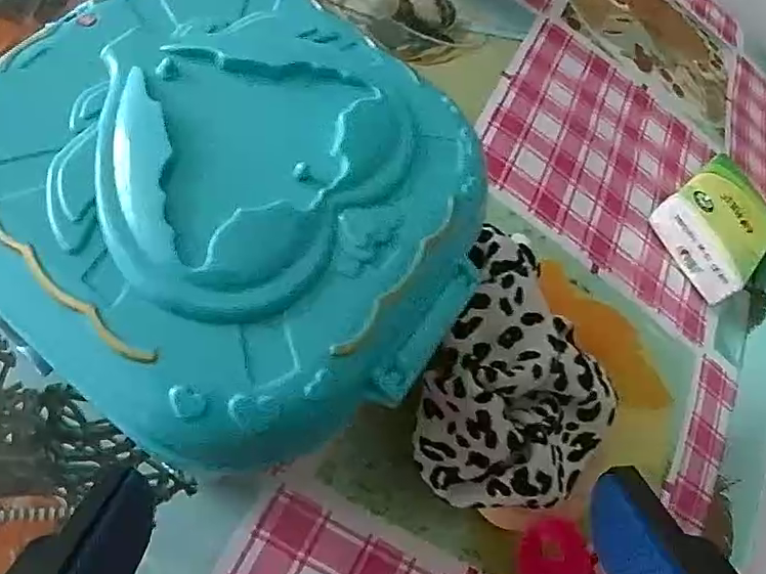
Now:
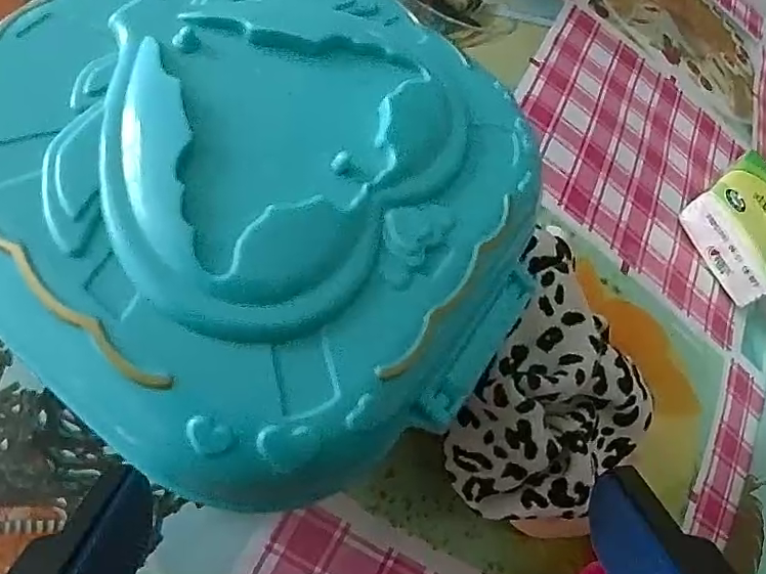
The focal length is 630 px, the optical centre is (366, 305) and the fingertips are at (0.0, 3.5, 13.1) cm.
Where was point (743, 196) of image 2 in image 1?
[711, 197]
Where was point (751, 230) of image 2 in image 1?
[719, 230]
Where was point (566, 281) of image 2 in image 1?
[526, 284]
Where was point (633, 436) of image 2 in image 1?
[597, 430]
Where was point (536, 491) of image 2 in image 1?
[499, 480]
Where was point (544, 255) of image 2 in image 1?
[505, 259]
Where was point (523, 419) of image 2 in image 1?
[481, 409]
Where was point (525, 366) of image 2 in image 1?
[486, 362]
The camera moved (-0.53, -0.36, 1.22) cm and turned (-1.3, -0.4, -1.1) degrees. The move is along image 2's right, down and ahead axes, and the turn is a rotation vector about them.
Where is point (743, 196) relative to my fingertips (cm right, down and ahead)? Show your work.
Match in image 1: (711, 197)
Lens distortion: too large to triangulate
Depth by eye ≈ 21.5 cm
Right of the camera ≈ 15.0 cm
Down from the camera ≈ -4.3 cm
Offset = (right, down, depth) - fingertips = (15.0, -4.3, 21.5) - (0.0, 3.5, 13.1) = (15.0, -7.8, 8.4) cm
Between the fingers? no
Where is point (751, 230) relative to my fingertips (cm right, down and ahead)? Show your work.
Match in image 1: (719, 230)
Lens distortion: too large to triangulate
Depth by eye ≈ 20.8 cm
Right of the camera ≈ 14.8 cm
Down from the camera ≈ -2.9 cm
Offset = (right, down, depth) - fingertips = (14.8, -2.9, 20.8) - (0.0, 3.5, 13.1) = (14.8, -6.4, 7.7) cm
Between the fingers? no
